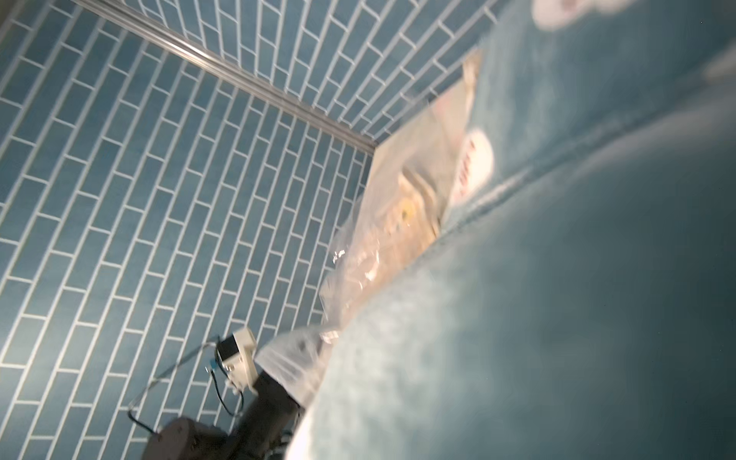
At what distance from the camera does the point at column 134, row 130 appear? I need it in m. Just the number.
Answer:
0.616
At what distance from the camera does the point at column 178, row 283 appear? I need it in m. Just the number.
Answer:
0.642
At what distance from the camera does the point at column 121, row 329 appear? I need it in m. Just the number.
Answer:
0.590
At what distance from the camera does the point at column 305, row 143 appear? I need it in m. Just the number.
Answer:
0.803
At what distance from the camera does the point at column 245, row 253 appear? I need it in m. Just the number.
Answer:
0.716
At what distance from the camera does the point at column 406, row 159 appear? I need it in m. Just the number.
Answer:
0.630
